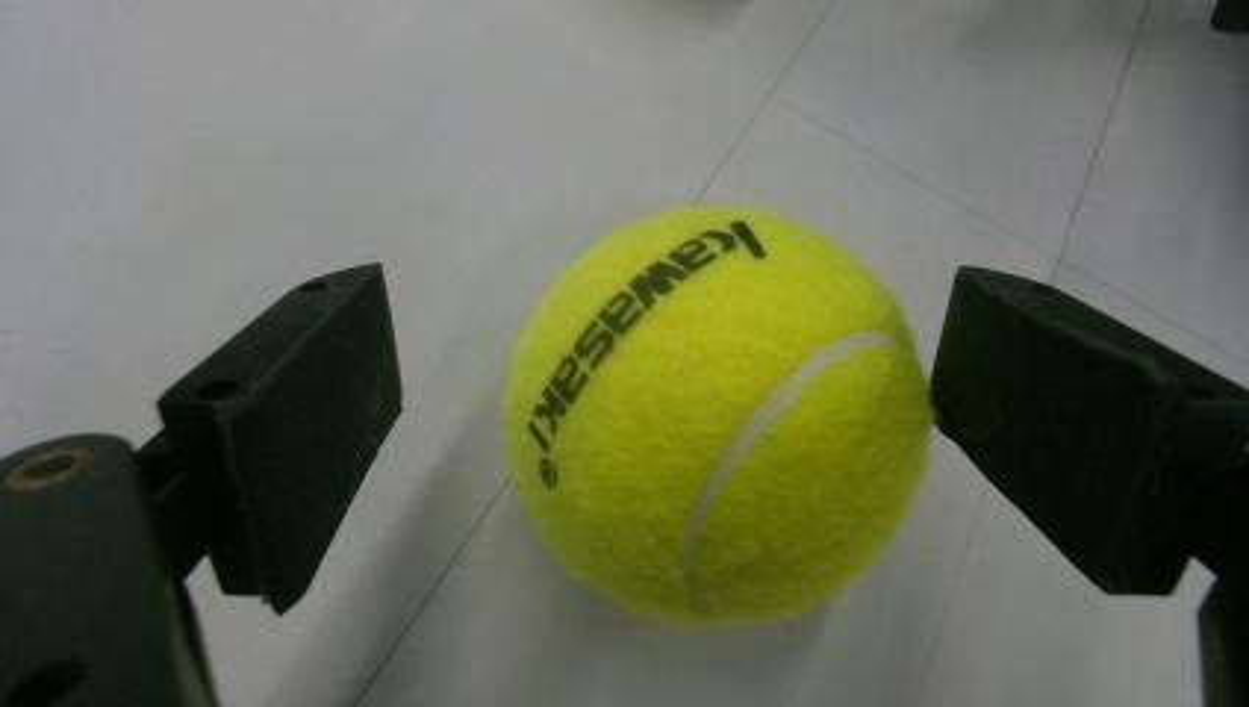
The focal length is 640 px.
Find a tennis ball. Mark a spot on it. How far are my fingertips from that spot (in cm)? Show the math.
Where the fingertips would meet: pixel (652, 325), depth ≈ 10.8 cm
Tennis ball: pixel (717, 413), depth ≈ 7.7 cm
Forward = object depth − fingertip depth = 7.7 − 10.8 = -3.1 cm
Right of the fingertips ≈ 0.7 cm
Down from the fingertips ≈ 1.2 cm
Distance = √(forward² + right² + down²) = √((-3.1)² + 0.7² + 1.2²) = 3.4 cm
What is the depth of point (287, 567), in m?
0.070
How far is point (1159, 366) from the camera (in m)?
0.065
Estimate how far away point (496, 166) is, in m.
0.160
